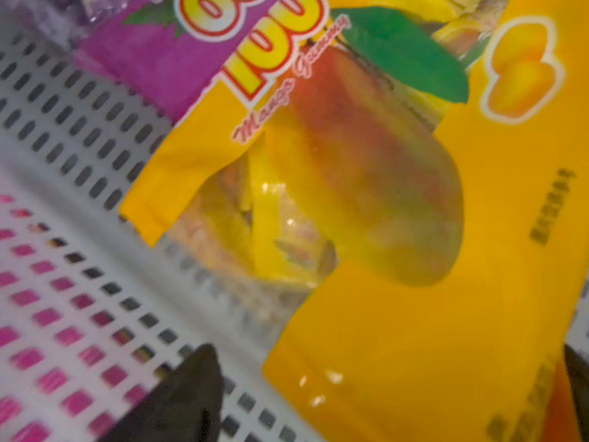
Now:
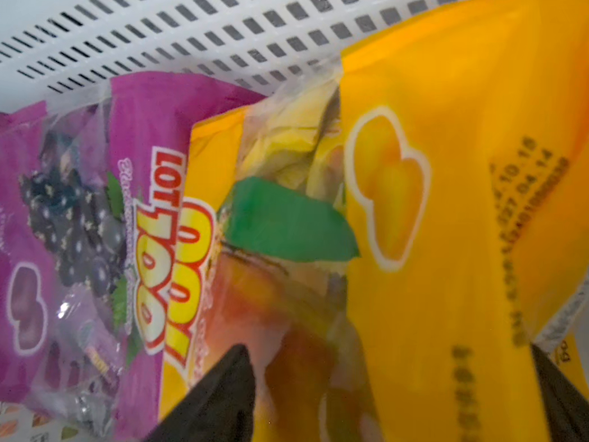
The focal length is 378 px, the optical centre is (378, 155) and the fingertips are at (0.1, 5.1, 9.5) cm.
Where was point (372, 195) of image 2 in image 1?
[500, 72]
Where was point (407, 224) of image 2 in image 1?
[524, 102]
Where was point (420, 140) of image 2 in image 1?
[566, 57]
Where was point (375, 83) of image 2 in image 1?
[549, 0]
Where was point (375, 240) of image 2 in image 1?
[487, 99]
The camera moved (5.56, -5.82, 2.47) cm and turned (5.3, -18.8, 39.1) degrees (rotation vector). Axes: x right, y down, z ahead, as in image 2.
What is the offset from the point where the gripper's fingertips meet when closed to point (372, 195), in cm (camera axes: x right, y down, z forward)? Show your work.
In image 1: (500, 72)
Lens distortion: small
Corrected for the turn = (500, 72) rotated by (-5.3, 18.8, -39.1) degrees = (558, -12)
Shift in y = -12 - 195 = -207 px
Pixels from centre = -12 - 155 = -167 px
Depth = (focal length * move down - pixels from centre * move ahead) / shift = (378 * (-5.82) - (-167) * 2.47) / (-207) = (-2199.96 - (-412.49)) / (-207) = -1787.47 / (-207) = 8.6 cm
Right of the camera = (x - centre x) * depth / focal length = (372 - 378) * 8.6 / 378 = -0.1 cm
Down from the camera = (y - centre y) * depth / focal length = (195 - 155) * 8.6 / 378 = 0.9 cm
From the fingertips = (right, down, depth) - fingertips = (-0.1, 0.9, 8.6) - (0.1, 5.1, 9.5) = (-0.2, -4.2, -0.9) cm
Would the fingertips close on that exact spot? no
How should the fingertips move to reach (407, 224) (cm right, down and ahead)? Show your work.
In image 1: (524, 102)
Lens distortion: small
Corrected for the turn = (524, 102) rotated by (-5.3, 18.8, -39.1) degrees = (606, -9)
Shift in y = -9 - 224 = -233 px
Pixels from centre = -9 - 155 = -164 px
Depth = (focal length * move down - pixels from centre * move ahead) / shift = (378 * (-5.82) - (-164) * 2.47) / (-233) = (-2199.96 - (-405.08)) / (-233) = -1794.88 / (-233) = 7.7 cm
Right of the camera = (x - centre x) * depth / focal length = (407 - 378) * 7.7 / 378 = 0.6 cm
Down from the camera = (y - centre y) * depth / focal length = (224 - 155) * 7.7 / 378 = 1.4 cm
From the fingertips = (right, down, depth) - fingertips = (0.6, 1.4, 7.7) - (0.1, 5.1, 9.5) = (0.5, -3.7, -1.8) cm
Would the fingertips close on that exact spot? no
